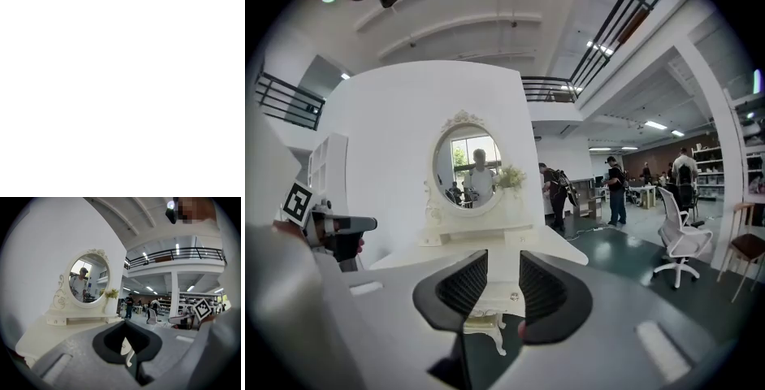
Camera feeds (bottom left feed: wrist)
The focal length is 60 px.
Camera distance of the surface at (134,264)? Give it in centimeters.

349.3 cm

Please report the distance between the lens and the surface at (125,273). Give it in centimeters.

361.3 cm

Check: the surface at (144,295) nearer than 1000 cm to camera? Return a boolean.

True

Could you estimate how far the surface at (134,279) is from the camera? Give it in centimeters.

433.9 cm

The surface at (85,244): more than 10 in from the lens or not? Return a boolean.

True

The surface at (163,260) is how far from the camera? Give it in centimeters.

242.4 cm

